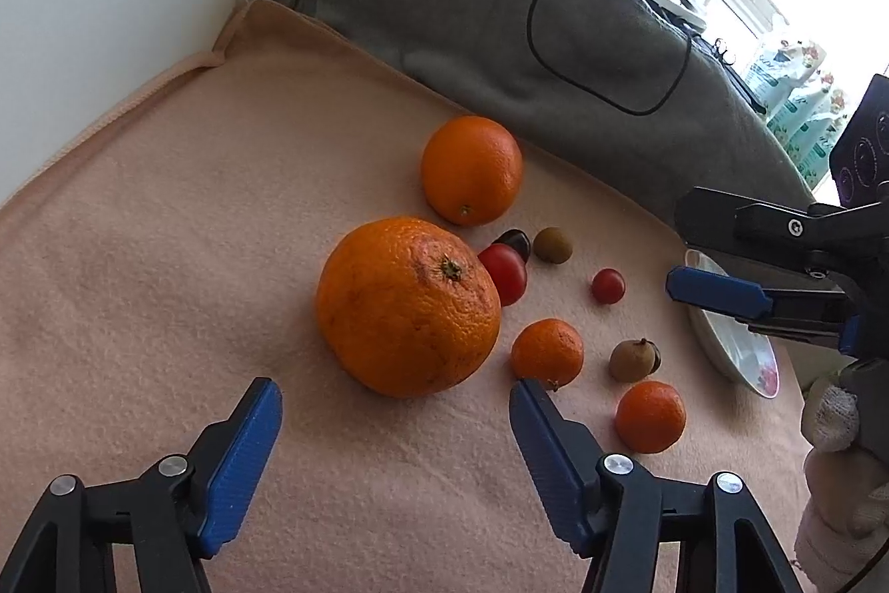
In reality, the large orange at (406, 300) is 6.4 cm wide.
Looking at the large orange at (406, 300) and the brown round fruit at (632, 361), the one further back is the brown round fruit.
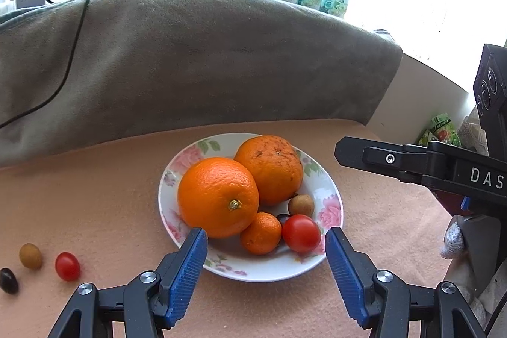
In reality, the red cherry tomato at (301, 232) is 2.9 cm wide.
